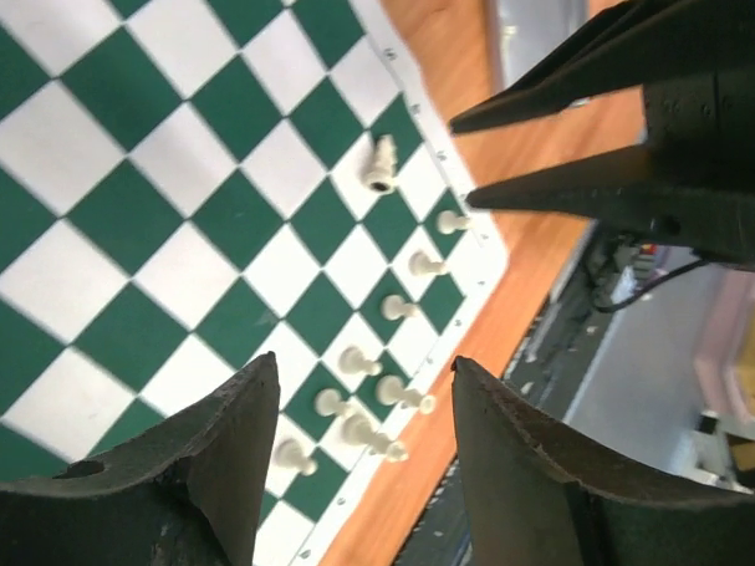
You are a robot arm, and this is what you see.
Query: Before grasping the white pawn near (x=392, y=392), does the gripper need to go left?
Result: No
Query: Quick one: depth of the cream-white pawn near (x=358, y=429)?
Result: 33.0 cm
Query: Relative to my fingertips, how far to the side is the cream-white pawn near (x=358, y=429)?
Result: Left 0.6 cm
Query: Looking down the gripper's axis, how far ahead of the tips is the white pawn near (x=392, y=392)?
Result: 9.1 cm
